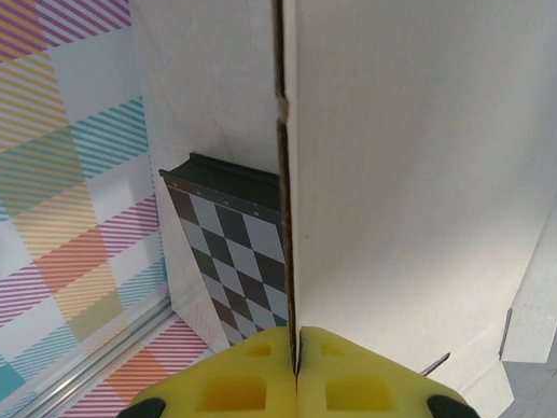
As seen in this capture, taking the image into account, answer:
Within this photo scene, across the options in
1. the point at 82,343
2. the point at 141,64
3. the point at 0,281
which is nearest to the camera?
the point at 141,64

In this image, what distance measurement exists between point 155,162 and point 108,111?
0.294 ft

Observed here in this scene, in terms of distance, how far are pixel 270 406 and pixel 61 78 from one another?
426 mm

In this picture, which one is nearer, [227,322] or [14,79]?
[14,79]

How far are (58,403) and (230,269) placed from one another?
525 millimetres

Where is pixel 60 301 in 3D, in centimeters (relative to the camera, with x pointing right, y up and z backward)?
(-31.5, -13.3, -62.2)

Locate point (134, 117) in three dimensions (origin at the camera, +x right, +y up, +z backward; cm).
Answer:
(-17.1, 10.8, -49.9)

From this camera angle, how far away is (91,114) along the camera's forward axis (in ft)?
1.487

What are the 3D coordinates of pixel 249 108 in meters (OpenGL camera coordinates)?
(-0.024, 0.083, -0.348)

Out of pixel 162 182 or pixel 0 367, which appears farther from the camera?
pixel 0 367

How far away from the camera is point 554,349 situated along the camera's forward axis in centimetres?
26.5

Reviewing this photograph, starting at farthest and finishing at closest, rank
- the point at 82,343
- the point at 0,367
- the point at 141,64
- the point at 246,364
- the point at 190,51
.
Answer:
the point at 82,343, the point at 0,367, the point at 141,64, the point at 190,51, the point at 246,364

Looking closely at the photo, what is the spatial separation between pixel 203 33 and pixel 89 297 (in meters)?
0.492

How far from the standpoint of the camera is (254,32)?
0.981 ft

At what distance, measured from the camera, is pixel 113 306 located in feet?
2.422

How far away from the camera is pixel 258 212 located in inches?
13.59

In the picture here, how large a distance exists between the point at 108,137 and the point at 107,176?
0.194 ft

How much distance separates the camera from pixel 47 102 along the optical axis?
408 mm

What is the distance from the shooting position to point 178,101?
42.0 cm

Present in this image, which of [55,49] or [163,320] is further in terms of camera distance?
[163,320]

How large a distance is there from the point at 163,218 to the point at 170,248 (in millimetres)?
65

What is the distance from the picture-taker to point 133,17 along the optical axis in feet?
1.300

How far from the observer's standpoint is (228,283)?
0.462m
